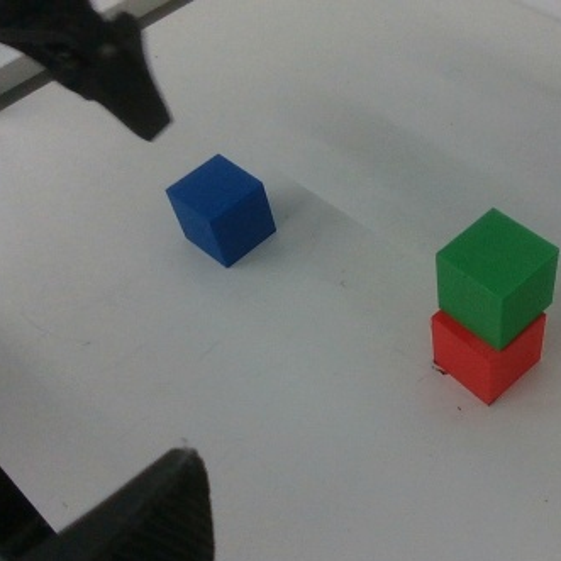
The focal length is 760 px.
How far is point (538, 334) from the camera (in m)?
0.468
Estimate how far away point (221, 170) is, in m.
0.554
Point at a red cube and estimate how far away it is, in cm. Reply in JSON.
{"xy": [487, 370], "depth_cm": 45.4}
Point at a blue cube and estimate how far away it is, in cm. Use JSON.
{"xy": [219, 195], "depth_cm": 53.9}
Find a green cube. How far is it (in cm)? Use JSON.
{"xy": [497, 261], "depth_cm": 41.4}
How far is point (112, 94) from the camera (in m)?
0.407
